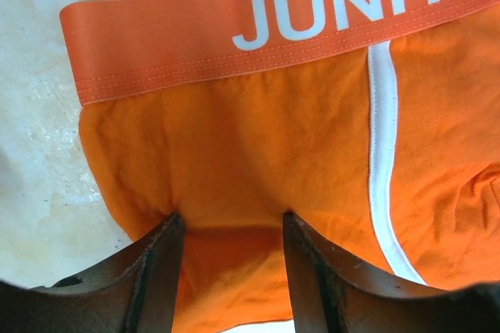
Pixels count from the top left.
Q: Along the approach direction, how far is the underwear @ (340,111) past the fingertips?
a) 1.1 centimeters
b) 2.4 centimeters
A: b) 2.4 centimeters
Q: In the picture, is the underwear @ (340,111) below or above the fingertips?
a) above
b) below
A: a) above
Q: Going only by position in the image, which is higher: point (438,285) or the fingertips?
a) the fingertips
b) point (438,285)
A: a) the fingertips
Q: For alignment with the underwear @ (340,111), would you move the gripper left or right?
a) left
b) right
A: b) right
